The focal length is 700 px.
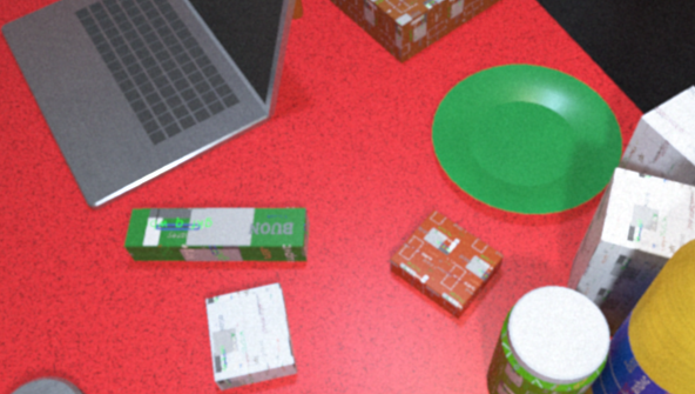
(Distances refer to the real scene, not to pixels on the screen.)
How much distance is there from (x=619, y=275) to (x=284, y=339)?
29.8 centimetres

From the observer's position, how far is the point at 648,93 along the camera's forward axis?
6.023ft

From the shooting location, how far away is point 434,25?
0.842 metres

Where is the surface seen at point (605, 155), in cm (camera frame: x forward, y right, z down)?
(74.6, 27.6, -4.4)

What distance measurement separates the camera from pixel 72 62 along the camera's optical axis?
2.867ft

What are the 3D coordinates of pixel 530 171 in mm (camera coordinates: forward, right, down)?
(754, 198, -28)

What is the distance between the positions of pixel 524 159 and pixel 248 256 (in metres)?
0.317

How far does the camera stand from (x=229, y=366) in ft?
2.076

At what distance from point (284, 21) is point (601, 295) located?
1.328 feet

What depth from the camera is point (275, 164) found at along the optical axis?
78.6cm

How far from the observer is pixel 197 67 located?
2.808ft

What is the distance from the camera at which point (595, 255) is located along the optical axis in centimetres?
54.8

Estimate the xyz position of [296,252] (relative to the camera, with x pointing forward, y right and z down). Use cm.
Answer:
(70.0, -5.1, 5.6)

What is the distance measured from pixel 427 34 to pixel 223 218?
0.340m

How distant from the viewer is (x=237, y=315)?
65.9 cm

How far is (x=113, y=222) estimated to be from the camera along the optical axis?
758 mm
